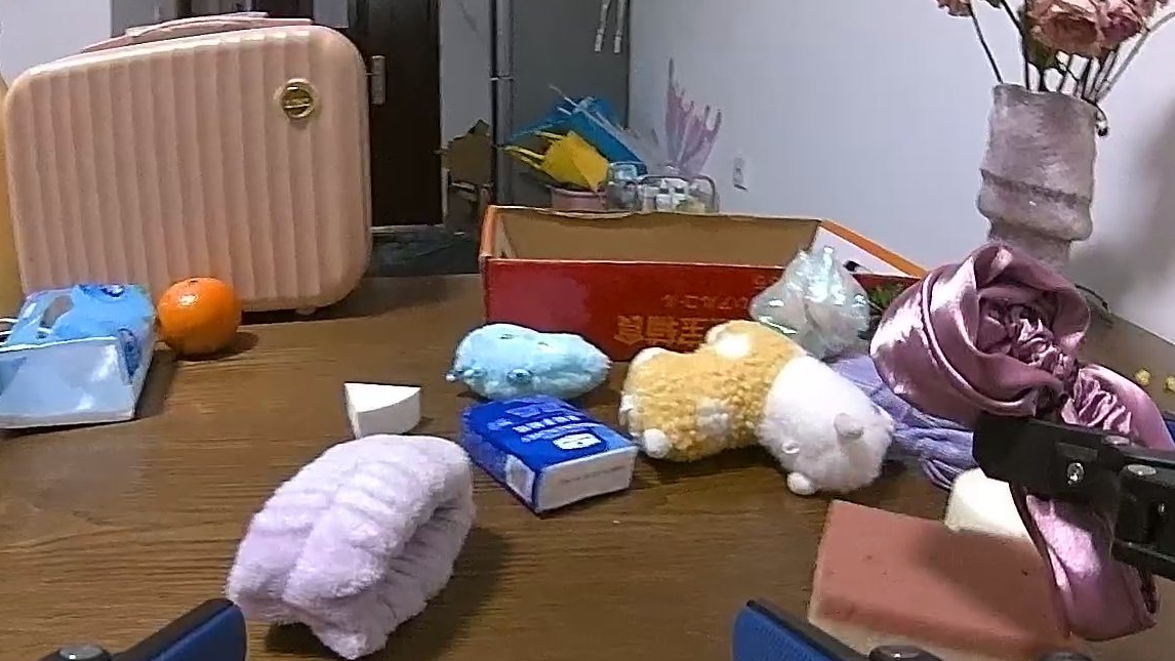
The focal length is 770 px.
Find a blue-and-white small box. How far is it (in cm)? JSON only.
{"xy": [548, 451], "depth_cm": 33.9}
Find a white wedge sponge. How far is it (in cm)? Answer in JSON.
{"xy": [382, 407], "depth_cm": 40.5}
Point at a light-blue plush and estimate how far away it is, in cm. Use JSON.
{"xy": [527, 361], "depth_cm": 43.0}
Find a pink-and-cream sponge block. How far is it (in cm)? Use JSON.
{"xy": [917, 584], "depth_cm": 23.0}
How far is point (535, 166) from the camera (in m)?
2.83
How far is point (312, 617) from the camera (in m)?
0.24
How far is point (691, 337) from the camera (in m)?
0.51
